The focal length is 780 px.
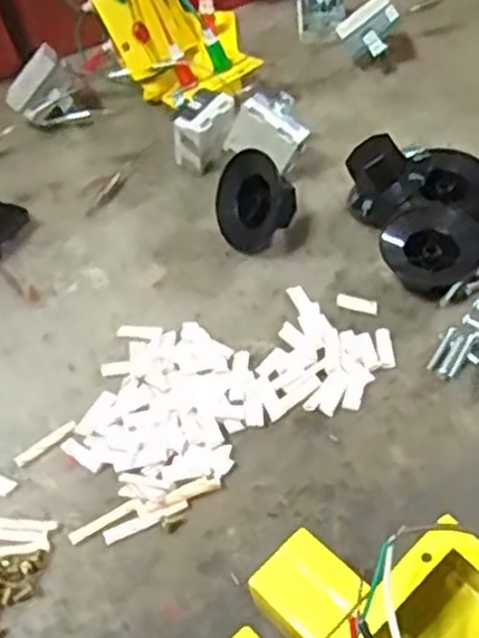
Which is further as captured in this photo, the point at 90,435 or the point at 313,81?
the point at 313,81

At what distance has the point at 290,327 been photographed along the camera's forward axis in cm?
36.1

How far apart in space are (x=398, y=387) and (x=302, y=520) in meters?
0.077

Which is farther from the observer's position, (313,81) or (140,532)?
(313,81)

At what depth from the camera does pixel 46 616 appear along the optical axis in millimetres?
283

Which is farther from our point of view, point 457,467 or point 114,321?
point 114,321

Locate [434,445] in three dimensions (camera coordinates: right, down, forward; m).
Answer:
(0.082, 0.053, 0.319)

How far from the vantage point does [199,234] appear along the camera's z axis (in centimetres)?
41.2

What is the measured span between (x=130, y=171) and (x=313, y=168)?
0.102 meters

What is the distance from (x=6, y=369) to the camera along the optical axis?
364mm

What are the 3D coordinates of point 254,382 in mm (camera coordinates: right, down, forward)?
(7, 28, 342)

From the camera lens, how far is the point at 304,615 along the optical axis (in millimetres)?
234

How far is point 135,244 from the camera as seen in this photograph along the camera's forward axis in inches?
16.13

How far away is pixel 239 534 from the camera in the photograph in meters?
0.299

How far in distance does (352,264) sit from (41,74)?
0.685 feet

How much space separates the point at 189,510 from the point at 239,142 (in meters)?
0.210

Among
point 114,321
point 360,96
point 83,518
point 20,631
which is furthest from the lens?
point 360,96

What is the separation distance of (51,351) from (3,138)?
0.163 metres

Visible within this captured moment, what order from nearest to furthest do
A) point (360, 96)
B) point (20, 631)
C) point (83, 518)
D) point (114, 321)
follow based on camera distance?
point (20, 631) → point (83, 518) → point (114, 321) → point (360, 96)

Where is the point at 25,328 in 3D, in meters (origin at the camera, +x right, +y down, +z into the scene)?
(-0.101, 0.005, 0.378)

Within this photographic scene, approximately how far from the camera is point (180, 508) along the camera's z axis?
30.4 centimetres

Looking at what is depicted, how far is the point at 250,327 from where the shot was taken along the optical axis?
0.367 m

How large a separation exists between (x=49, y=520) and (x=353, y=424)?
129mm
